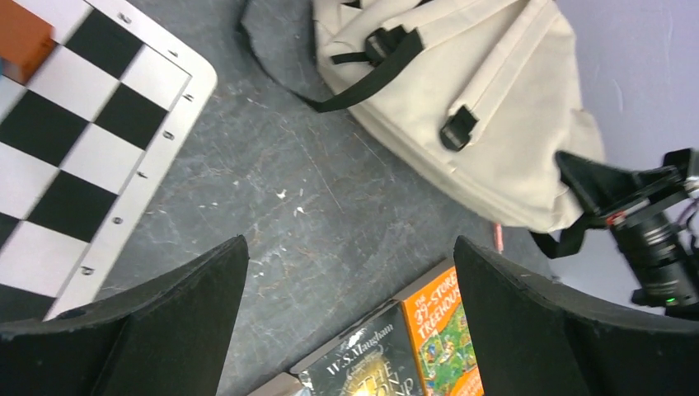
In this picture, the book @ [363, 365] is positioned, with respect to the chessboard @ [98, 119], to the right.
In image terms, the vertical direction the book must move to reach the chessboard @ [98, 119] is up.
